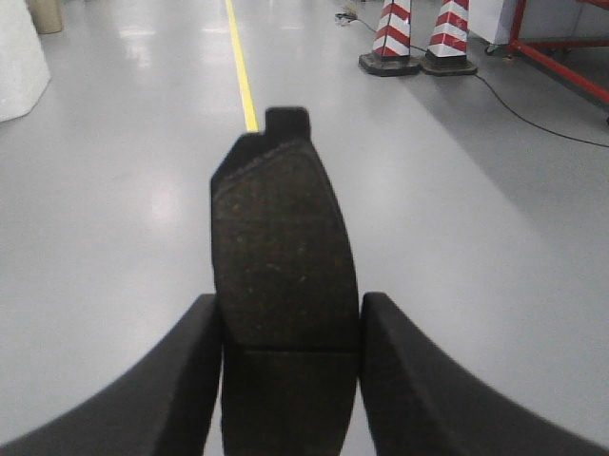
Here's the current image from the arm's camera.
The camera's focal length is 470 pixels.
### Depth of the spot at (43,262) from the viewer?
1.61 m

### depth of the spot at (311,76)
3.08 m

### nearer the camera? the spot at (395,403) or the spot at (590,123)
The spot at (395,403)

### Depth reading at the spot at (31,149)?
2.25 m

### How far does the camera sit from the spot at (547,299)?
1.48 m

### How far does the camera sit from the spot at (101,255)?
1.64 m

